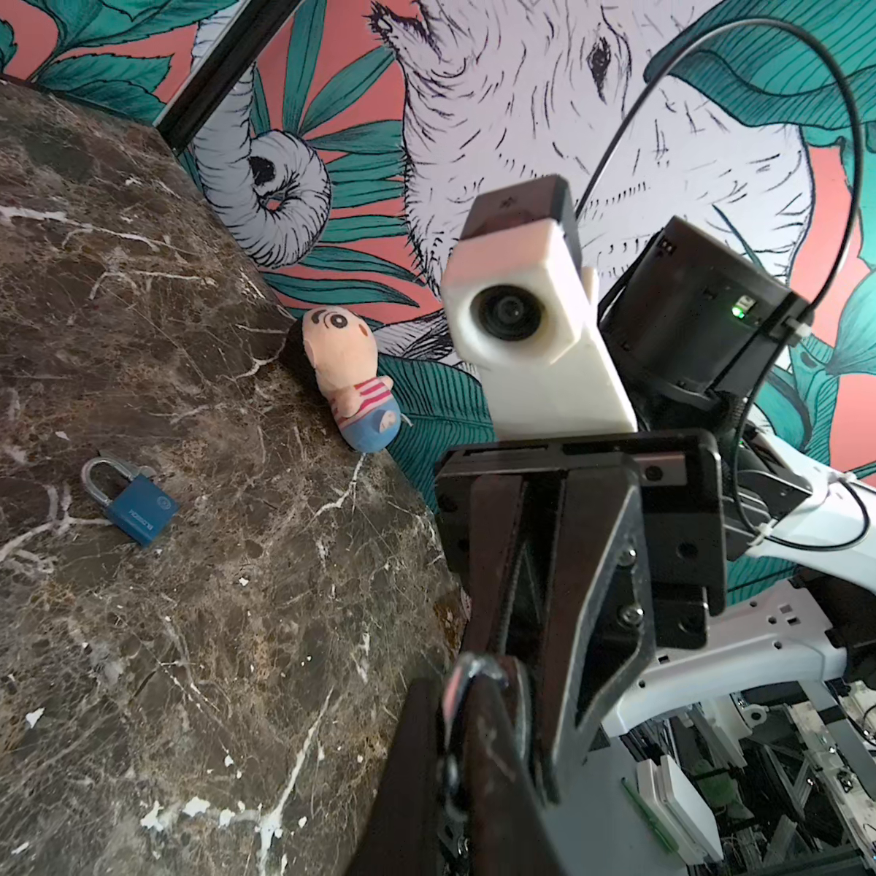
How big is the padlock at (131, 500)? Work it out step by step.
True span: about 6.6 cm
Edge pixels: (86, 462), (164, 528)
Span in pixels = sqrt((164 - 86)^2 + (528 - 462)^2) = 102 px
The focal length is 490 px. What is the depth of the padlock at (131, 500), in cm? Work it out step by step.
Depth = focal length * true span / span in pixels = 490 * 6.6 / 102 = 31.7 cm
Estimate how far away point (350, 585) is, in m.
0.485
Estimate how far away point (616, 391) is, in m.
0.163
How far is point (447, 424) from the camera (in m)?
0.735
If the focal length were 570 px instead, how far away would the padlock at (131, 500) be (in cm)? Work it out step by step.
Depth = focal length * true span / span in pixels = 570 * 6.6 / 102 = 36.9 cm
